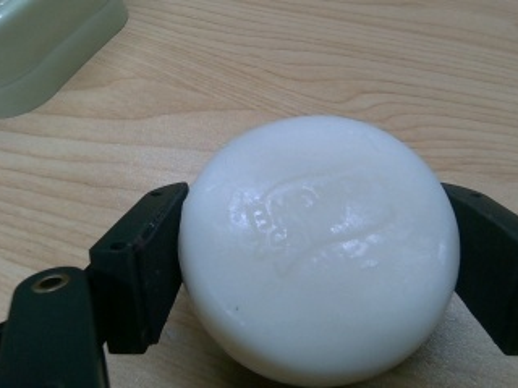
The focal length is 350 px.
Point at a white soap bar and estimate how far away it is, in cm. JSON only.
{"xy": [318, 231], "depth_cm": 6.8}
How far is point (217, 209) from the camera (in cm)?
7.2
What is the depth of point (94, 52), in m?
0.158
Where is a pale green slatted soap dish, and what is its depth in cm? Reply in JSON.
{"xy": [15, 44], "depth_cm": 12.6}
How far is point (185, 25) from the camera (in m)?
0.169
